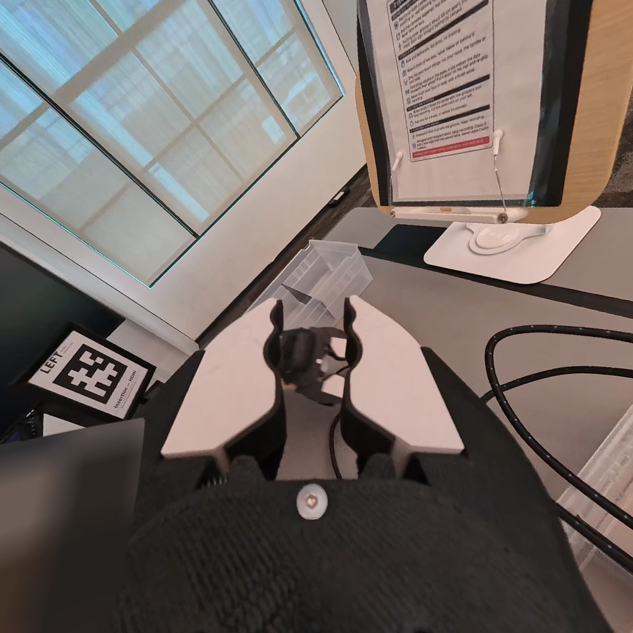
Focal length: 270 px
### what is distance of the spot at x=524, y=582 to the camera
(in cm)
4.1 centimeters

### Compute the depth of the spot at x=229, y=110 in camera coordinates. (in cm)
255.9 centimeters

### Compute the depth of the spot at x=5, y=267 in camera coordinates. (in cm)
109.2 centimeters

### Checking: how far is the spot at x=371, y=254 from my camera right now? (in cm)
69.7 centimeters

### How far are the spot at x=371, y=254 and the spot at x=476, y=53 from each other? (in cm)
43.6 centimeters

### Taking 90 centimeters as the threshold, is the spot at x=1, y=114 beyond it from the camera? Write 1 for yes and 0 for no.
1

